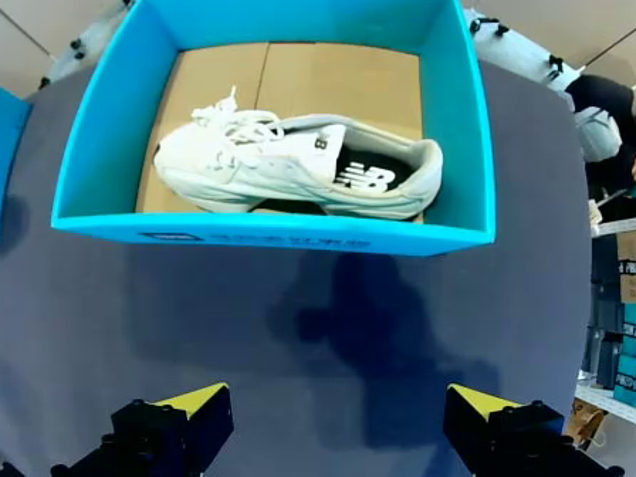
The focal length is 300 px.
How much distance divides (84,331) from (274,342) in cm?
28.6

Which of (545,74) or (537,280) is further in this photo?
(545,74)

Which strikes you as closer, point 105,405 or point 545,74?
point 105,405

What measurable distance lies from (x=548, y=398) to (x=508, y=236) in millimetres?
264

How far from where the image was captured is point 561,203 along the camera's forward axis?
345 mm

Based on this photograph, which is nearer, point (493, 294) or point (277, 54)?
point (493, 294)

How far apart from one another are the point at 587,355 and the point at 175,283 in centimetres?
156.5

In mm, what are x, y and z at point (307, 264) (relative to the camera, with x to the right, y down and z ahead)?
(-12, 29, 328)

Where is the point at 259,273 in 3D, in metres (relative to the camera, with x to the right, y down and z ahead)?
(-0.065, 0.038, 0.326)

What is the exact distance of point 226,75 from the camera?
13.91 inches

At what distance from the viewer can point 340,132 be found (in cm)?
23.4

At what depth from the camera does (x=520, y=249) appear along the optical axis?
1.095ft

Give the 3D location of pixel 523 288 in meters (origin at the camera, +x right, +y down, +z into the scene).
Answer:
(0.272, 0.059, 0.326)

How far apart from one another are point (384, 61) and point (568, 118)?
0.354 m

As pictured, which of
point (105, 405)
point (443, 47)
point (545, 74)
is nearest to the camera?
point (443, 47)

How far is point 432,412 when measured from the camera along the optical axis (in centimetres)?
30.5

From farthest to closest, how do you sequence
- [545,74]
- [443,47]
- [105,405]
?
[545,74]
[105,405]
[443,47]

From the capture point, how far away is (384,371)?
312 mm

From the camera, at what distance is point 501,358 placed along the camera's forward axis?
314mm

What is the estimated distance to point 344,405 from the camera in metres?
0.307

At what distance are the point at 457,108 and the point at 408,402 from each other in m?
0.330

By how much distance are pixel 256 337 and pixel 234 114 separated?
0.765 ft

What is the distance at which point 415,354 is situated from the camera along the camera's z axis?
315 millimetres
